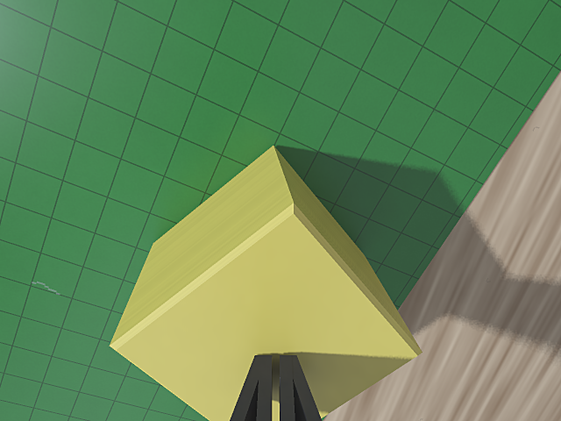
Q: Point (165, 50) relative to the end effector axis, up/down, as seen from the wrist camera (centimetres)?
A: up 8
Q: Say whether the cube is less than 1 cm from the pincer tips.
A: nope
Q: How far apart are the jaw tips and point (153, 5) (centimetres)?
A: 11
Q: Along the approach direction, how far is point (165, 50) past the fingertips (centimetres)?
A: 6
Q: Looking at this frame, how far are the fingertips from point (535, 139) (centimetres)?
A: 13
